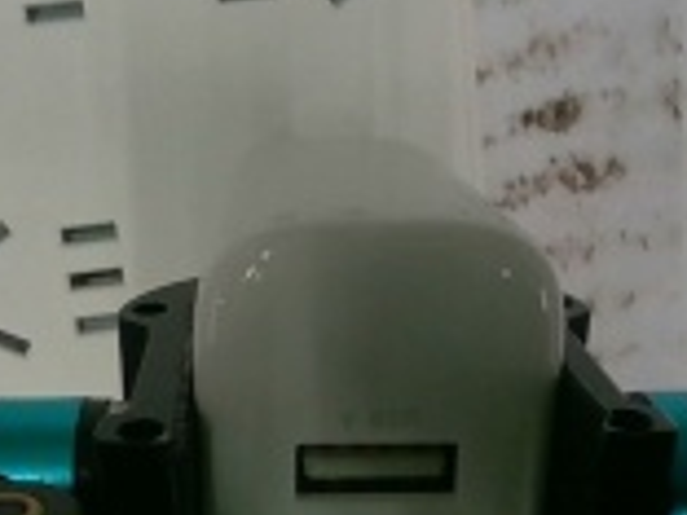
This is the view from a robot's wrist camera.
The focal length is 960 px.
Input: Please compare the white USB charger at (376,341) and the point at (574,191) and say which is nearer to the camera. Tell me briefly.
Output: Looks like the white USB charger at (376,341).
Input: which one is more distant the point at (165,19) or the point at (37,477)
Tell me briefly.
Output: Looks like the point at (165,19).
Input: Checking: how far is the white USB charger at (376,341) from the point at (59,147)? Tell me briefly.
Output: 0.064 metres
Input: So how far away from us is the point at (85,349) in this picture? Tell me briefly.
Output: Its depth is about 0.132 metres.
